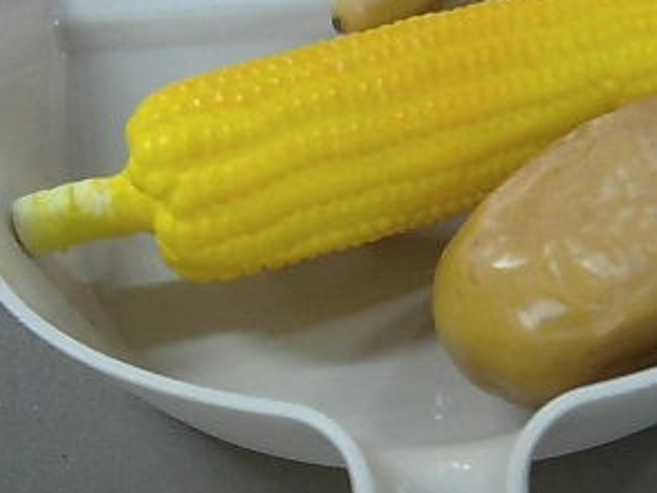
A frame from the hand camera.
Point (x=599, y=196) sits 21.4 centimetres from the camera.
distance from point (x=21, y=267) to point (x=45, y=433) is roughly 4.3 centimetres
The depth of point (x=214, y=310) is 26.6 centimetres.
Straight-line distance, point (x=214, y=310) to point (x=599, y=196): 10.3 centimetres.
Point (x=294, y=294) appears at a camera distance of 26.6 centimetres.
